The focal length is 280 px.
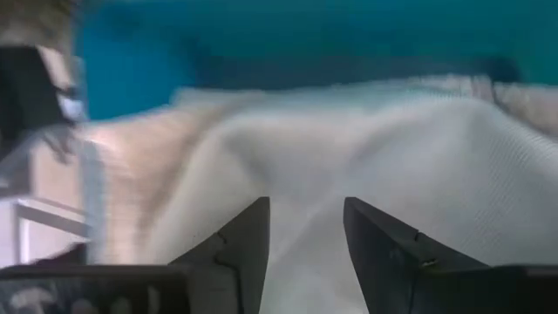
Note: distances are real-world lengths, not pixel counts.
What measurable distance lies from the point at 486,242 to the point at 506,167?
31mm

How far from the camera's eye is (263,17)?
4.41 inches

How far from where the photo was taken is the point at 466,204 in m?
0.116

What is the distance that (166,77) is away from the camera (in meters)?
0.138

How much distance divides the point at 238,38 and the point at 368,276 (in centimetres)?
11.1

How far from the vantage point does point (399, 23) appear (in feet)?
0.350

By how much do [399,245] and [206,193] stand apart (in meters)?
0.068

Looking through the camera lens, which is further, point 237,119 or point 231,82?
point 231,82

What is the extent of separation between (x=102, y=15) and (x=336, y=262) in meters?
0.138

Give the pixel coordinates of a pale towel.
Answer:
[401,139]

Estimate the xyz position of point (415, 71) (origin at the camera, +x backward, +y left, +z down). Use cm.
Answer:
(-13.1, -6.3, -4.1)

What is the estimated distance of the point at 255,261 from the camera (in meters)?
0.077

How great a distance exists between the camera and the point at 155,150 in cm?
11.0

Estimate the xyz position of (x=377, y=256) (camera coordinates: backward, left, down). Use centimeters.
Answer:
(-7.6, -2.6, 2.6)

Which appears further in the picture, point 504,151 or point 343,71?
point 343,71

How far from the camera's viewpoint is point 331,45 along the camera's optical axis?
0.424 ft

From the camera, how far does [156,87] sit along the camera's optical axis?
0.444 ft

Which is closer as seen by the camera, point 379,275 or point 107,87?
point 379,275
